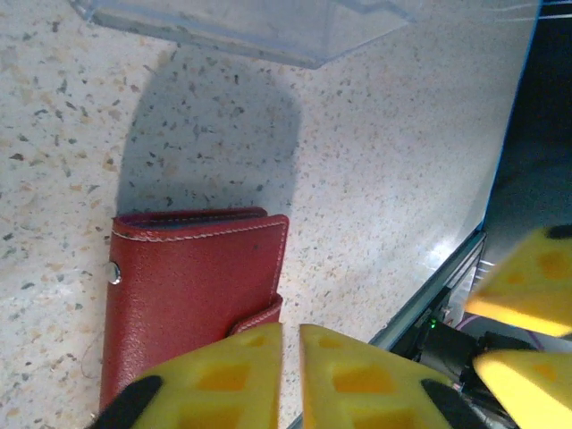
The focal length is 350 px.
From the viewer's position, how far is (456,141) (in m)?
0.37

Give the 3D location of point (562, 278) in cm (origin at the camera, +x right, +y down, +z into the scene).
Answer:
(9.5, 2.2, 11.8)

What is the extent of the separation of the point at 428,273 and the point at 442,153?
0.16 meters

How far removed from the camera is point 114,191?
0.11 metres

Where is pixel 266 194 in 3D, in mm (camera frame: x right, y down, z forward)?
(-9, -9, 165)

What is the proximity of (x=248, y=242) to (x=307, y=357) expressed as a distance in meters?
0.07

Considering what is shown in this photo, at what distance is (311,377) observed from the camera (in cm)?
6.4

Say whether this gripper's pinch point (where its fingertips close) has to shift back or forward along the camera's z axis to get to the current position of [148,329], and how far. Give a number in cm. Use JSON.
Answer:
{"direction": "forward", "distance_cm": 2.0}

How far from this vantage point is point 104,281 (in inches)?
4.54

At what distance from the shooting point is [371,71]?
20.4cm

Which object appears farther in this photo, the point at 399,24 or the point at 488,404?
the point at 488,404

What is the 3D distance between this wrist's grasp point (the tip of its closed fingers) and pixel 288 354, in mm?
141

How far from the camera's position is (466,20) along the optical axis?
296 millimetres

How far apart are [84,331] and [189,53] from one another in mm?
99

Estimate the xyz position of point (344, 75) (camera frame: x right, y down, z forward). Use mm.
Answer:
(31, -74, 185)

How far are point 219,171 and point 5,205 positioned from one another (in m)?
0.07

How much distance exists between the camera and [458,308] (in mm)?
650

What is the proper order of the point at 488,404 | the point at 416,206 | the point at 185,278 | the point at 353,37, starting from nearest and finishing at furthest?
the point at 185,278
the point at 353,37
the point at 416,206
the point at 488,404

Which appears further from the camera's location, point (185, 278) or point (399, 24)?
point (399, 24)

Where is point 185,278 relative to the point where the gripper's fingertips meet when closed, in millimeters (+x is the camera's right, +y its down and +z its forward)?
(-35, -12, 25)

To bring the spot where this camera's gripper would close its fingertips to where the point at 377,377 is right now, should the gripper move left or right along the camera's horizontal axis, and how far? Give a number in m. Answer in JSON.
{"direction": "right", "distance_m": 0.017}

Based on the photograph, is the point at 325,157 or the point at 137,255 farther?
the point at 325,157

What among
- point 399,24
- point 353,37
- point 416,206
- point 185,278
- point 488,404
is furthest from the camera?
point 488,404

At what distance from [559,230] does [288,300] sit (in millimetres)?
134

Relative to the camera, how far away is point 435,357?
0.42 metres

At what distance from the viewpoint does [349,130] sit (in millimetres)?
204
